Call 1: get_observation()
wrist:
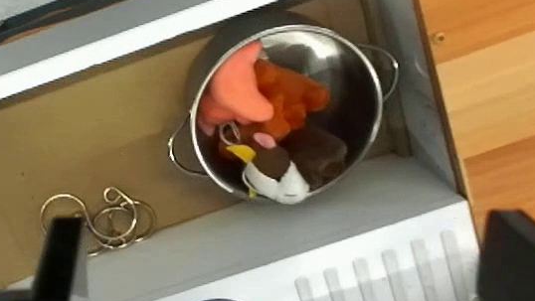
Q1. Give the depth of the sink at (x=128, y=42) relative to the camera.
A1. 42.2 centimeters

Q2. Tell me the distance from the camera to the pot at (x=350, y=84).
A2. 47.7 centimeters

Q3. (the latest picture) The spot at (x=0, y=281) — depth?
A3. 51.9 centimeters

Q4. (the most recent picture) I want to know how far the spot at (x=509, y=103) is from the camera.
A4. 43.6 centimeters

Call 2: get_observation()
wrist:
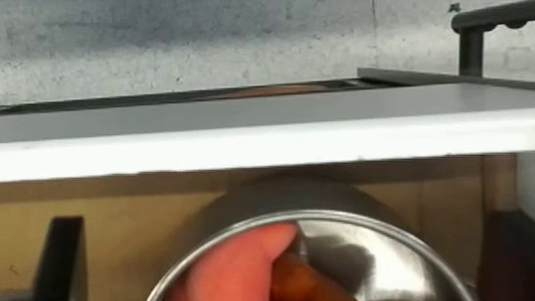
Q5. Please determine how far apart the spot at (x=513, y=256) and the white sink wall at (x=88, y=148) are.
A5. 14.2 centimeters

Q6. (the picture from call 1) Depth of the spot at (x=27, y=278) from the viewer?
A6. 51.9 centimeters

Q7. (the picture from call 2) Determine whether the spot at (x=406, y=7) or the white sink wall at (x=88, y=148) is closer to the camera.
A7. the white sink wall at (x=88, y=148)

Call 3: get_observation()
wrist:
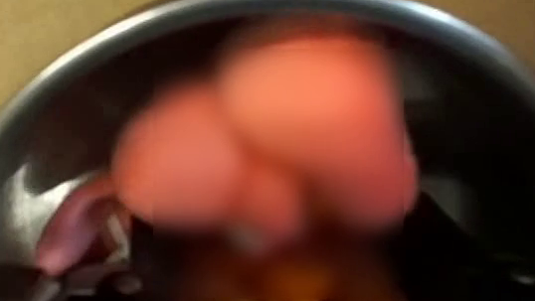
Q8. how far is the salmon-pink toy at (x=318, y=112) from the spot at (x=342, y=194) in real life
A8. 1.6 centimeters

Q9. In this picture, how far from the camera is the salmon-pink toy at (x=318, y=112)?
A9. 13.3 centimeters

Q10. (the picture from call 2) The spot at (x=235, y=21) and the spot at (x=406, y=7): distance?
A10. 18.2 centimeters

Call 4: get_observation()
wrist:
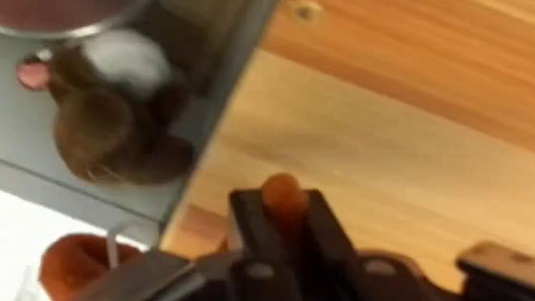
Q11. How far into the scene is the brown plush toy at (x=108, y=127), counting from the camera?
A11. 21.4 centimeters

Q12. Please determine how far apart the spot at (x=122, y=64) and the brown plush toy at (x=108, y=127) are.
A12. 2.5 centimeters

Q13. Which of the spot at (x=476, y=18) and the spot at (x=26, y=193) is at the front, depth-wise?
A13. the spot at (x=476, y=18)

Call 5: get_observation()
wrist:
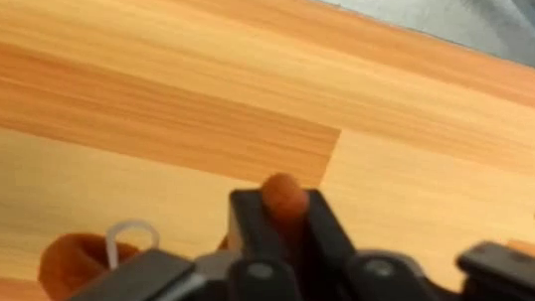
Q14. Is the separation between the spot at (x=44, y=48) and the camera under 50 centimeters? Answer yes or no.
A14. yes

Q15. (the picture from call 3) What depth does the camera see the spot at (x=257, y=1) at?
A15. 13.2 centimeters

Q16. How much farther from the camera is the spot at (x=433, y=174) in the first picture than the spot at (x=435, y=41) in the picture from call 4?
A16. 31.9 centimeters

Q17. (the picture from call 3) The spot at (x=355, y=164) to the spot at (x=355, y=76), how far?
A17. 1.6 centimeters

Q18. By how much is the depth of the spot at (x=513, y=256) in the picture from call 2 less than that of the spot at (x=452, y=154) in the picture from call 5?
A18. 17.6 centimeters

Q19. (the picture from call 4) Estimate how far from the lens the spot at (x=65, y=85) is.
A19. 22.7 centimeters

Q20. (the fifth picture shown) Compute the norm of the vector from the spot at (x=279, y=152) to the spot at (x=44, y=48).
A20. 10.1 centimeters

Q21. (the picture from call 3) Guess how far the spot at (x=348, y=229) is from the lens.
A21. 13.7 centimeters

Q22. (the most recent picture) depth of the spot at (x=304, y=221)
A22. 15.2 centimeters

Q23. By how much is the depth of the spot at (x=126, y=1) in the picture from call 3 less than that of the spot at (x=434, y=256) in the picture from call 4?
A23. 3.8 centimeters

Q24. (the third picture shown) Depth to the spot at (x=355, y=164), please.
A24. 13.5 centimeters

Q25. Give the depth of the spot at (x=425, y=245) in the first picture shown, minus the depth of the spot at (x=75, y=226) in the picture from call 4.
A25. 22.3 centimeters

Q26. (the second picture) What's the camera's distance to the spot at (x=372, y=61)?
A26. 81.7 centimeters

